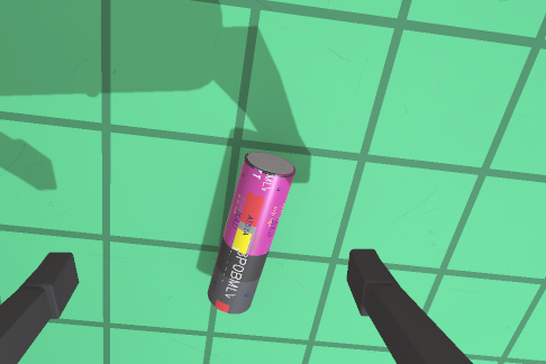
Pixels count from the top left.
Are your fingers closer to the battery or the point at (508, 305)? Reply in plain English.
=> The battery.
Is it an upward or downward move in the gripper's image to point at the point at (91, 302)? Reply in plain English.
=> Go down.
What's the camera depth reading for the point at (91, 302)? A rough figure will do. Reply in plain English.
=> About 8 in.
